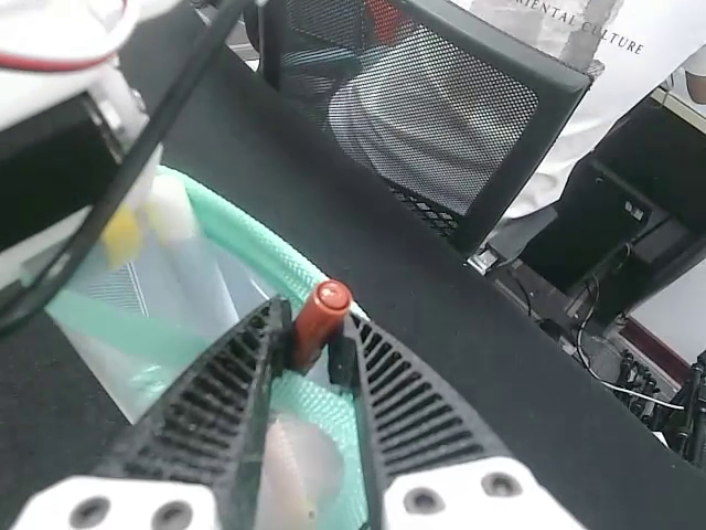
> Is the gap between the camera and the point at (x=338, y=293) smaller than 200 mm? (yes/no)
Yes
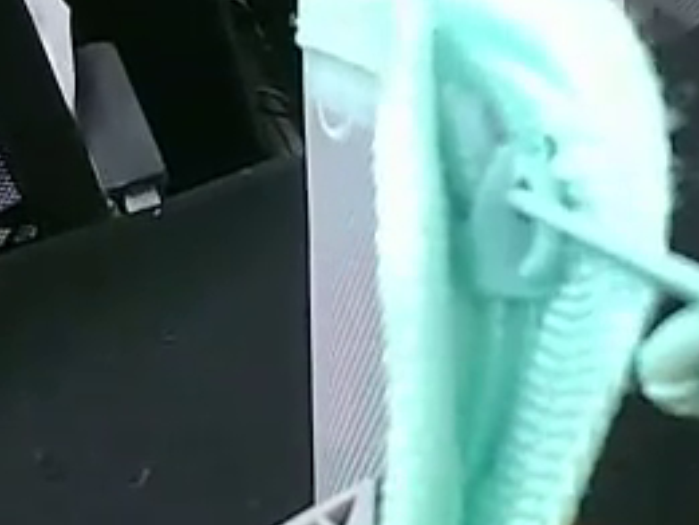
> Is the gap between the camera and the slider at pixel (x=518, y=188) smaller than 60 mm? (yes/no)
No
